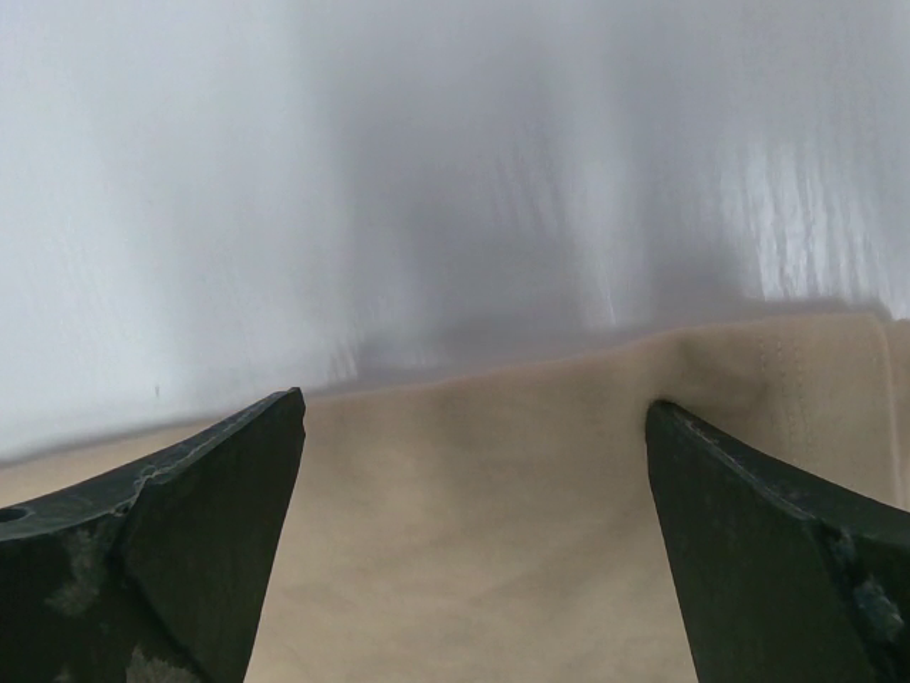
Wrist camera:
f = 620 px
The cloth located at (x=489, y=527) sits 4 cm from the gripper's fingertips.
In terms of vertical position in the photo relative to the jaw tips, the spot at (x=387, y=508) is further down.
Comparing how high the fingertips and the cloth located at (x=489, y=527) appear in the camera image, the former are higher.
